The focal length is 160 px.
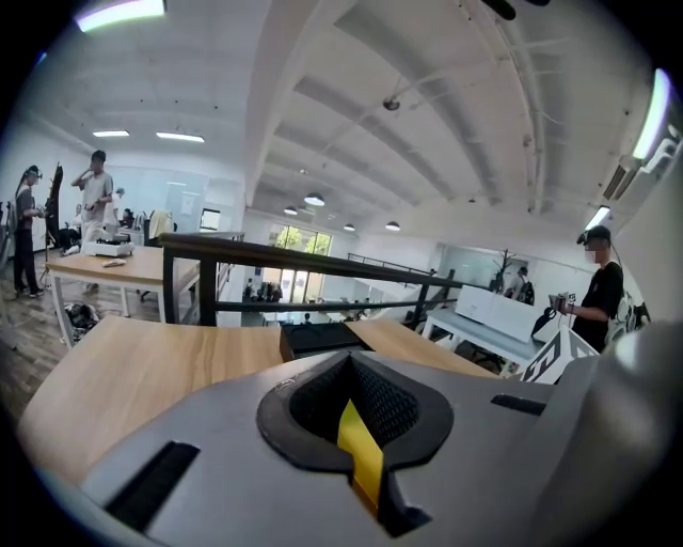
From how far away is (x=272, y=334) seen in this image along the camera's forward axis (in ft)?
1.509

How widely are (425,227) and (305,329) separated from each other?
5.862 m

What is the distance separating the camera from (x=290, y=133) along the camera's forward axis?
9.798 feet

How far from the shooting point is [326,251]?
6.828 meters

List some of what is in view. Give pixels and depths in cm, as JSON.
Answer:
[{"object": "black sleeve", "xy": [319, 335], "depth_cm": 39.5}]

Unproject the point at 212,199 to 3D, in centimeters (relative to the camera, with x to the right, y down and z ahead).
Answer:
(-390.3, -215.6, 372.2)

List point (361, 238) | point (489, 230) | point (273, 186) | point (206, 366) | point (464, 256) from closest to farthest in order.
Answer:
point (206, 366) < point (489, 230) < point (464, 256) < point (273, 186) < point (361, 238)

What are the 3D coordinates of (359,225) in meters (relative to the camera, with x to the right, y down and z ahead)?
(0.608, -2.110, 7.138)

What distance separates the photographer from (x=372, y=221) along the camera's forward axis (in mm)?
6790

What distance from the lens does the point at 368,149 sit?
332.7 cm

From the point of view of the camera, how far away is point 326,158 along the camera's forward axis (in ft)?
12.611

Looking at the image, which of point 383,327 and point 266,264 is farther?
point 383,327

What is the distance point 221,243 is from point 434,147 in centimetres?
413.2

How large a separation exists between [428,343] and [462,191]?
539.6 centimetres

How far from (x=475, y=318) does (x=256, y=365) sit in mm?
1401

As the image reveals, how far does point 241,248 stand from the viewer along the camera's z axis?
0.480 meters

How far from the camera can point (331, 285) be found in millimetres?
7036

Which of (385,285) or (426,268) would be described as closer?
(426,268)
